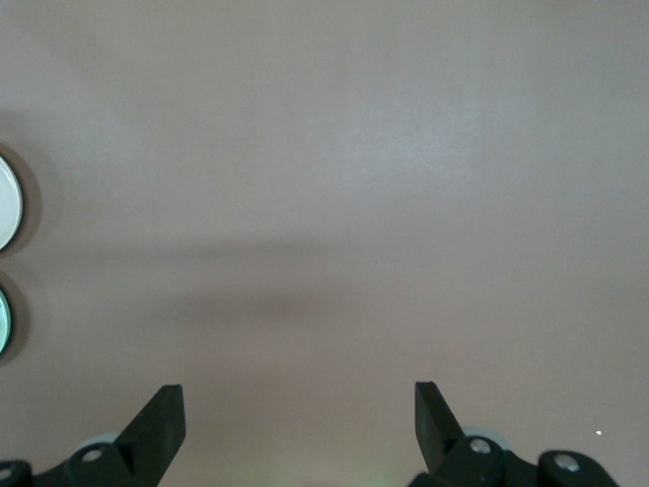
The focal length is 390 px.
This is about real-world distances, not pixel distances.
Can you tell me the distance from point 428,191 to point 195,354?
1.525 feet

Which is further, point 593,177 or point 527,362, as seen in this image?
point 527,362

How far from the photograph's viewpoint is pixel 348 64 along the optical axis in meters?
0.583

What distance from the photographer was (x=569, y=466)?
9.3cm

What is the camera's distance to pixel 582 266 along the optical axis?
2.010 ft

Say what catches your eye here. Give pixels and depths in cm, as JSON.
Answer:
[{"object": "beige plate", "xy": [9, 213], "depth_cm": 61.6}, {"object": "mint plate", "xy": [5, 320], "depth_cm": 63.0}]

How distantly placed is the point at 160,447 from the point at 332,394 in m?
0.564

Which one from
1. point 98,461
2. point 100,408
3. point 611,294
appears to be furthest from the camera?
point 100,408

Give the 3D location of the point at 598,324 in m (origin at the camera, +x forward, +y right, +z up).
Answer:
(0.625, 0.437, -0.127)

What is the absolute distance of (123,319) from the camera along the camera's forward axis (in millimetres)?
652

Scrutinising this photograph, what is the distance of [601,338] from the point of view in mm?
628

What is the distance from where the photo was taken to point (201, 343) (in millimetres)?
653

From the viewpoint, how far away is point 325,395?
658 mm

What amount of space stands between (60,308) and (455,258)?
0.657 metres

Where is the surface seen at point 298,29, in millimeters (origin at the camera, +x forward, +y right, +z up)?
(579, -42, 319)

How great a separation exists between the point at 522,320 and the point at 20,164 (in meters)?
0.841

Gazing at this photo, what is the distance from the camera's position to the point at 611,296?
618 mm

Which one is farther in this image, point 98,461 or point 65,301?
point 65,301
